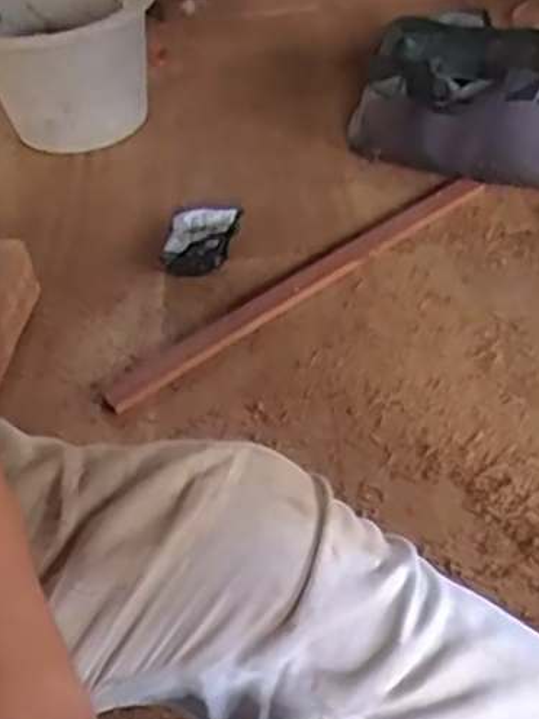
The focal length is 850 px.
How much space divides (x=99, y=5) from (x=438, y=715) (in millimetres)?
1050

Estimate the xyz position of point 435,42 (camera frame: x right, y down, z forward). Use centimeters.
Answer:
(21.3, -40.6, 110.5)

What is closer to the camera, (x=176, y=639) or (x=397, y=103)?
(x=176, y=639)

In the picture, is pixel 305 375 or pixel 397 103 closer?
pixel 305 375

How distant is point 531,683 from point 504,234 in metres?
0.60

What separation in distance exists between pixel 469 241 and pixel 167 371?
0.38m

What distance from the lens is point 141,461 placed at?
489 mm

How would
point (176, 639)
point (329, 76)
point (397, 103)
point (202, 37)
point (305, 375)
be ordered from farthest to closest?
point (202, 37) → point (329, 76) → point (397, 103) → point (305, 375) → point (176, 639)

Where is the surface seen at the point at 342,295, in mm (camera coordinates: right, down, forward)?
(78, -68, 913)

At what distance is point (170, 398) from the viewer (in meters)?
0.82

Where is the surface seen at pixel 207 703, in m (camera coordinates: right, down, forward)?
(-0.036, 0.200, 0.485)

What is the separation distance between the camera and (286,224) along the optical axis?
1.01 metres

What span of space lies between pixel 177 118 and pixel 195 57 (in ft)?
0.71

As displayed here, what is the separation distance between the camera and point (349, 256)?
935mm

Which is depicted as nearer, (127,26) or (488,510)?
(488,510)

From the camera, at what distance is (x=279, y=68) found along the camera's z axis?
4.393 feet

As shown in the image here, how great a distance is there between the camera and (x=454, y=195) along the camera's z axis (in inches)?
39.43

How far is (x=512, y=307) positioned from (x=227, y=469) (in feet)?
1.61

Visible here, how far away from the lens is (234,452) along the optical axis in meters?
0.50

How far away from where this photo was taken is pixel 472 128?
38.67 inches

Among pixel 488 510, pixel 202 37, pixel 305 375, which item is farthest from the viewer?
pixel 202 37

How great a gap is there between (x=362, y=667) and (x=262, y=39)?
1183 mm

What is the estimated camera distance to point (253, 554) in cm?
47.0
